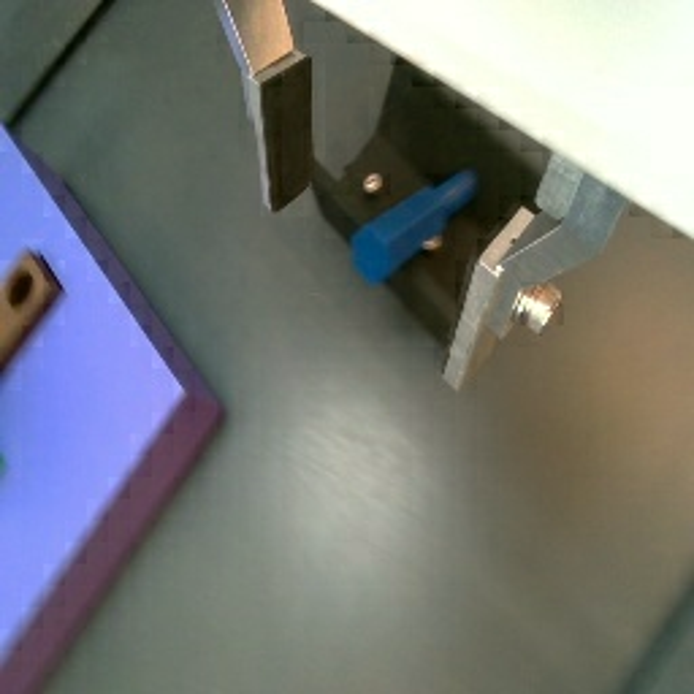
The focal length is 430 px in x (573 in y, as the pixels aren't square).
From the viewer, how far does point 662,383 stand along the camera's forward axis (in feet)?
0.77

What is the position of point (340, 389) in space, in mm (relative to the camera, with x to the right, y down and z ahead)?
(1, 19, 270)

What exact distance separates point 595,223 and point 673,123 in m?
0.03

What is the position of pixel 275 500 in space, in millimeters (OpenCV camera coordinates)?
(-40, 70, 264)

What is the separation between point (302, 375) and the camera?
0.28 meters

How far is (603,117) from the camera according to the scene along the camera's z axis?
63 millimetres

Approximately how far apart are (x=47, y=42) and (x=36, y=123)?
5.4 centimetres

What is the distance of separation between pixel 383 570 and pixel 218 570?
10.3 cm

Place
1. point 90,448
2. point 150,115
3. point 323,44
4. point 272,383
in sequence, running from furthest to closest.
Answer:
1. point 150,115
2. point 323,44
3. point 272,383
4. point 90,448

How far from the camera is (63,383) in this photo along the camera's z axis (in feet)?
0.81

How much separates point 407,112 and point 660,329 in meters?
0.18

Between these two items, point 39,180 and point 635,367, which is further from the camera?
point 39,180

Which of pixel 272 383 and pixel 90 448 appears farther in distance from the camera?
pixel 272 383

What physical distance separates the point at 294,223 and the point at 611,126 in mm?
252

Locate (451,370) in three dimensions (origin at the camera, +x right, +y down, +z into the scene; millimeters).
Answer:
(35, 5, 130)

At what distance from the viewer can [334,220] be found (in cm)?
27.9

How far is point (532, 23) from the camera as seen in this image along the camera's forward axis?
6.8 centimetres

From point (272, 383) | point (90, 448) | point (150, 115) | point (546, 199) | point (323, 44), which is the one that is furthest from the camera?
point (150, 115)

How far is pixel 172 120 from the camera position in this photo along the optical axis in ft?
1.12

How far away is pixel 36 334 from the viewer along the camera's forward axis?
25.9 centimetres

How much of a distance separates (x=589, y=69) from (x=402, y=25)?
3.5cm

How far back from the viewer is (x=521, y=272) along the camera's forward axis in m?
0.10

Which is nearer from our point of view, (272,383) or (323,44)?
(272,383)
